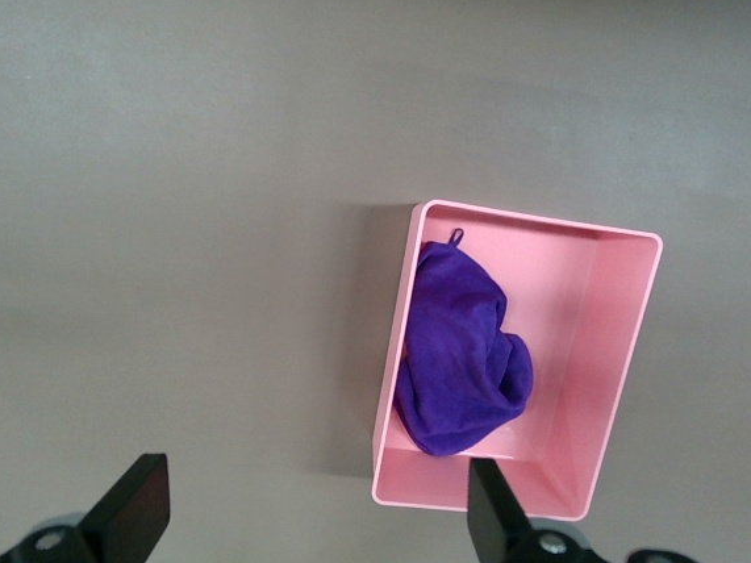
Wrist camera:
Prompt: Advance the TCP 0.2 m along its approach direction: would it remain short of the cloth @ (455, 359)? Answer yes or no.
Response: yes

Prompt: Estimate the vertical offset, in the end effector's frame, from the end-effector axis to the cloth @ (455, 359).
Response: You'd move 0.075 m down.

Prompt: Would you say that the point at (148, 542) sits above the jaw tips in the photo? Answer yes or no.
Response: No.

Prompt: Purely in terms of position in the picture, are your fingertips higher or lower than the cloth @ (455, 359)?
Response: In the picture, the fingertips appear lower than the cloth @ (455, 359).

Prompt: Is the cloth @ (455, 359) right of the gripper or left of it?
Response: Right, no doubt.

